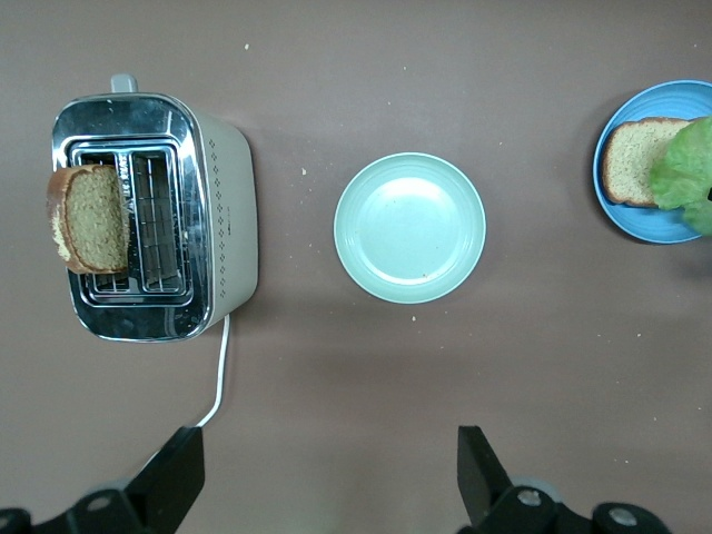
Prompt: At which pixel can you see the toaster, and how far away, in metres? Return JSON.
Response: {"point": [229, 213], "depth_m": 0.485}

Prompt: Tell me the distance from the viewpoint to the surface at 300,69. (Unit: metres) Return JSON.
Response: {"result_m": 0.568}

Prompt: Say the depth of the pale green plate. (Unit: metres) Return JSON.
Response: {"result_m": 0.585}

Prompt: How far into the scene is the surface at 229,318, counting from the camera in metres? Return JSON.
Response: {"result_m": 0.628}

